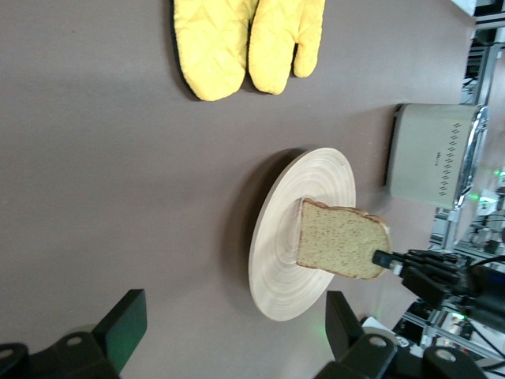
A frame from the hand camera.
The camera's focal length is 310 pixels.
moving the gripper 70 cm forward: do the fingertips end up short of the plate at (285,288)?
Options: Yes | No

No

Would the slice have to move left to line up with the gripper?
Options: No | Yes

Yes

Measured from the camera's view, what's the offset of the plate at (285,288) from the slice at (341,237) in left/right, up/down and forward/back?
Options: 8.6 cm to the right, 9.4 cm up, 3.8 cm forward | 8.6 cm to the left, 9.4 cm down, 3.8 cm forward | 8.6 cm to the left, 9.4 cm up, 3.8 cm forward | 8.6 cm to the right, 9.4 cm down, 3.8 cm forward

8.6 cm to the left, 9.4 cm down, 3.8 cm forward

